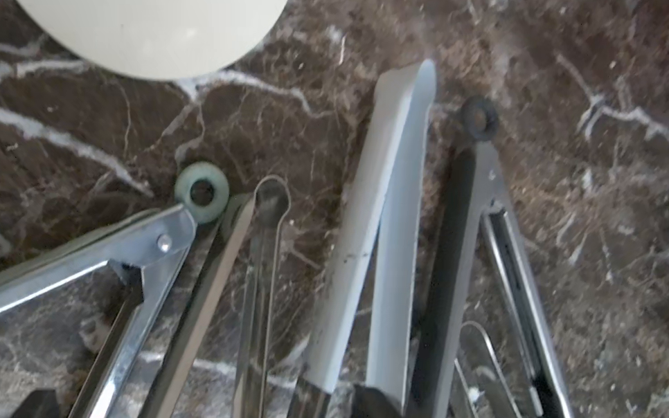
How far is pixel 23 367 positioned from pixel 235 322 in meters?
0.09

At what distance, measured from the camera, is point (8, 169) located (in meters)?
0.14

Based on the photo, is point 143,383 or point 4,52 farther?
point 143,383

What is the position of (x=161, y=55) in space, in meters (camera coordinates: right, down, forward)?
(-0.069, -0.059, 0.174)

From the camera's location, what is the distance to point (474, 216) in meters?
0.26

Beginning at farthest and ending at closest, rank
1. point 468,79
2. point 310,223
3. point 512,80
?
point 512,80
point 468,79
point 310,223

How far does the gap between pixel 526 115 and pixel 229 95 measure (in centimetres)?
19.0

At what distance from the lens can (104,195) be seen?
0.17m

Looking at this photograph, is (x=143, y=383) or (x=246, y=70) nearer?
(x=143, y=383)

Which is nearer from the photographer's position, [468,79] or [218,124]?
[218,124]

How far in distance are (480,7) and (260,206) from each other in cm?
17.8

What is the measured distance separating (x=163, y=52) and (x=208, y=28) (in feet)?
0.08

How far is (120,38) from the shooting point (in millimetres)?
164

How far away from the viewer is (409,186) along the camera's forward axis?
0.23 m

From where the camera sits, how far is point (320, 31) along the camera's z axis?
224 millimetres

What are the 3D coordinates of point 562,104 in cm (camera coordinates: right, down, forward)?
(13.2, -6.3, 32.9)

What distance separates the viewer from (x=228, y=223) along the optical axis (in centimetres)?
18.6

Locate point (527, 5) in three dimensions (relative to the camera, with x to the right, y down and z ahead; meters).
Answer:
(0.110, -0.116, 0.310)

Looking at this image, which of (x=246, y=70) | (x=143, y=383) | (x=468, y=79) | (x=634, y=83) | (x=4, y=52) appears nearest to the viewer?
(x=4, y=52)

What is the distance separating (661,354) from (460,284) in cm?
20.9

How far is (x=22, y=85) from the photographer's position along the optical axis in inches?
5.75

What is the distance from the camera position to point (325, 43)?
227 mm

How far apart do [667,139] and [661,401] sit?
0.538 ft
